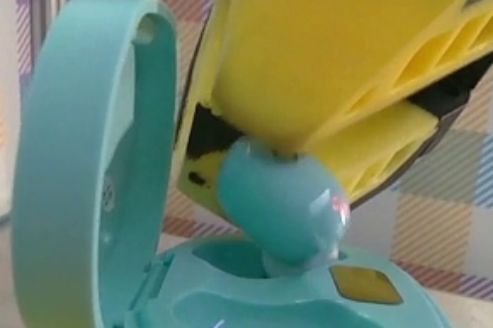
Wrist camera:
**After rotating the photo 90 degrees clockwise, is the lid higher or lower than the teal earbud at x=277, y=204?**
higher

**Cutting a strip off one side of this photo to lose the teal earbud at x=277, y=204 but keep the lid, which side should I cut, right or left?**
right

